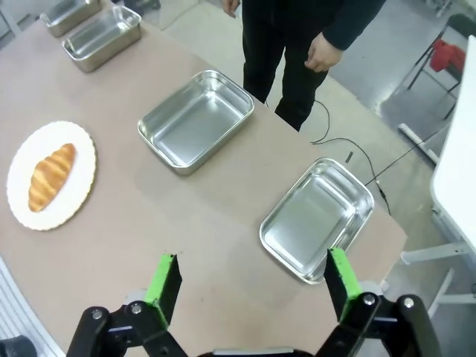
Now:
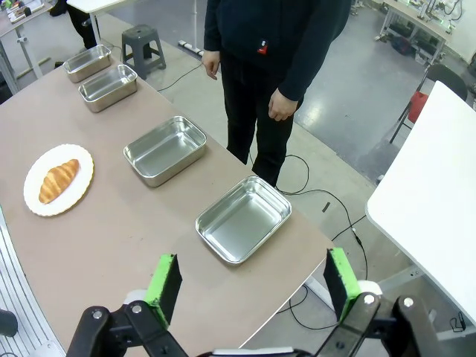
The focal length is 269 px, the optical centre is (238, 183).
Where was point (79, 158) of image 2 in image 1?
[75, 140]
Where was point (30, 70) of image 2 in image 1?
[9, 31]
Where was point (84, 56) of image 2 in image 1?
[67, 3]
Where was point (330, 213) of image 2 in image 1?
[353, 164]
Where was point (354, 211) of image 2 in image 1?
[377, 162]
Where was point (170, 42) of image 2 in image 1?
out of view
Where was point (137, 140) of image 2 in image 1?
[155, 109]
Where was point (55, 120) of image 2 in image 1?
[36, 90]
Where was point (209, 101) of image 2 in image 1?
[213, 41]
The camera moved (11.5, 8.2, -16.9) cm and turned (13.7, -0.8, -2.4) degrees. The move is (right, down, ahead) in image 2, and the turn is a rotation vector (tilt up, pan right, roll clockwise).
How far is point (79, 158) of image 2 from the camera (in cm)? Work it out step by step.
Match in image 1: (75, 140)
Lens distortion: too large to triangulate
Estimated depth: about 63.7 cm
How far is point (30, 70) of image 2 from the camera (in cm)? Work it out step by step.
Match in image 1: (9, 31)
Lens distortion: too large to triangulate
Estimated depth: about 229.0 cm
